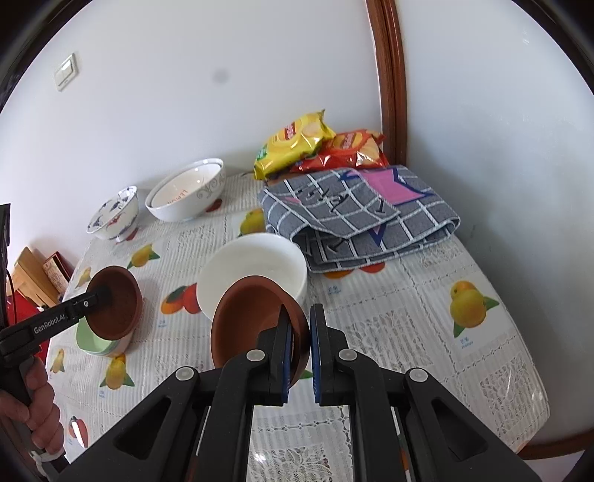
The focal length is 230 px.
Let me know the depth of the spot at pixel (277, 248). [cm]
~26.3 cm

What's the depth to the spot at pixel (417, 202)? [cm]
~29.4 cm

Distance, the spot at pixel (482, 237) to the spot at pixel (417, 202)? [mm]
~209 mm

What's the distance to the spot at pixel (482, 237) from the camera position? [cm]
~35.3 cm

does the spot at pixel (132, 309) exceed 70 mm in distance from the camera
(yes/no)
Yes

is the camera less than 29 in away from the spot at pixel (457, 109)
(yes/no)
Yes

